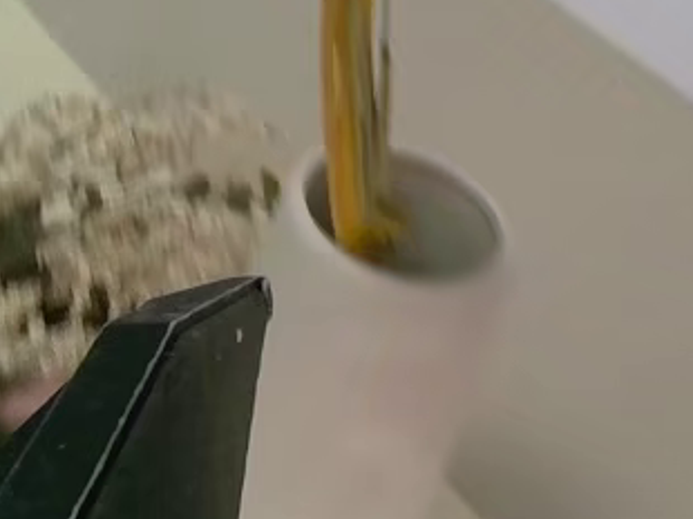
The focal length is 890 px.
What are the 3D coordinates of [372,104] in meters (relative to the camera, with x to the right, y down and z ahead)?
(0.006, -0.034, 0.193)

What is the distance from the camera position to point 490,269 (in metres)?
0.212

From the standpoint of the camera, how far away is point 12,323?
0.910 ft

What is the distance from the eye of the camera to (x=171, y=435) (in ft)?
0.248

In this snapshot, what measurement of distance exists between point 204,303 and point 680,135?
0.617m

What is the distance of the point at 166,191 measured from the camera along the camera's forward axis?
0.316m

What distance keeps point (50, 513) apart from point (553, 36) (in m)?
0.689

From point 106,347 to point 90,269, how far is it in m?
0.219

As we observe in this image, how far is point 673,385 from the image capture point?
427 mm

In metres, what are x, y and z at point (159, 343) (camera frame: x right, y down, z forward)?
(-0.016, 0.007, 0.079)

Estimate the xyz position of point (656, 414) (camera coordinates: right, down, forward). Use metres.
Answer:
(0.147, 0.074, 0.408)

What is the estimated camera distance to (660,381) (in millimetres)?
427

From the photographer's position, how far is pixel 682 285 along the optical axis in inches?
19.82

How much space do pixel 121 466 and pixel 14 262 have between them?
0.237m

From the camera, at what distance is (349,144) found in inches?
7.81

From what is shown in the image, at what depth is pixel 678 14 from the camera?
61.9 centimetres
